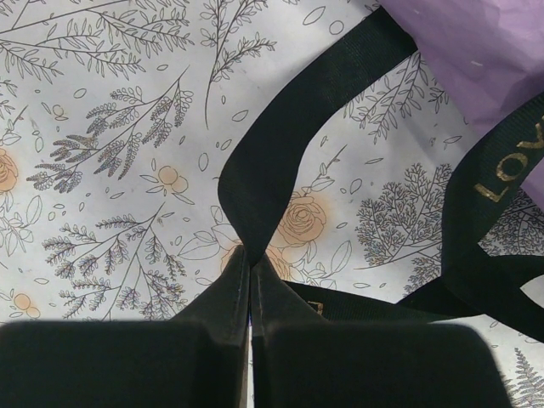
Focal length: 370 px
Measured from the camera, the surface at column 147, row 286 is 217 mm away.
Measured from the camera, the ribbon at column 271, row 170 is 179 mm away.
Measured from the camera, the surface at column 87, row 256 is 215 mm away.
Measured from the camera, the surface at column 298, row 230 is 196 mm away.
Measured from the camera, the surface at column 343, row 216 is 192 mm away.
Measured from the camera, the surface at column 439, row 245 is 191 mm away.
